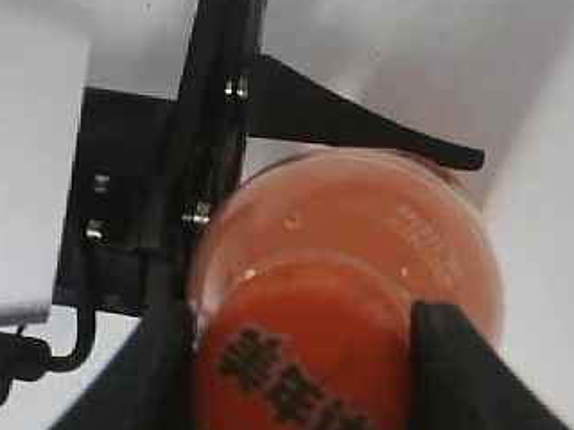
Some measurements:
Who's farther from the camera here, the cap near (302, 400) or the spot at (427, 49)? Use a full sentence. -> Between the cap near (302, 400) and the spot at (427, 49), the one lying at greater depth is the spot at (427, 49).
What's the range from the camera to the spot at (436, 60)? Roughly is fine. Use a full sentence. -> The distance between the lens and the spot at (436, 60) is 13 in.
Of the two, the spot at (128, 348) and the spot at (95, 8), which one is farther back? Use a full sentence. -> Comparing the spot at (95, 8) and the spot at (128, 348), the more distant object is the spot at (95, 8).
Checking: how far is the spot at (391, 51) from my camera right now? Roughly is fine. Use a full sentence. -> In camera coordinates, the spot at (391, 51) has a depth of 13 in.
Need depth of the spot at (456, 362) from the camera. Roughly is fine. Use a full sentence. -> The spot at (456, 362) sits 4 in from the camera.
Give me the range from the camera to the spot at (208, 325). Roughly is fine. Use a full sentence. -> The camera's distance to the spot at (208, 325) comes out to 4 in.
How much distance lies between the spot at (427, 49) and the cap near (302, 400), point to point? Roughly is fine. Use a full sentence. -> distance from the spot at (427, 49) to the cap near (302, 400) is roughly 10 in
